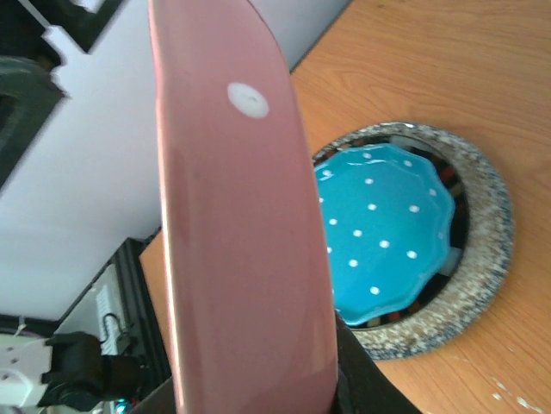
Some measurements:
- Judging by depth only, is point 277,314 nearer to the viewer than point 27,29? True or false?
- True.
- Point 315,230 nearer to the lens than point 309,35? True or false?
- True.
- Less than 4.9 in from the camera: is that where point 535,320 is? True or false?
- False.
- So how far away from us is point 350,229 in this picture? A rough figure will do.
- 14 in or so.
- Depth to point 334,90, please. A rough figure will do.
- 21 in.
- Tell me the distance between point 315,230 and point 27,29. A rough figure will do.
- It's about 9 in.
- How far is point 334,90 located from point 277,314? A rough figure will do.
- 20 in
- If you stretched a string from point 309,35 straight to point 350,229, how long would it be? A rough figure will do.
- 18 in
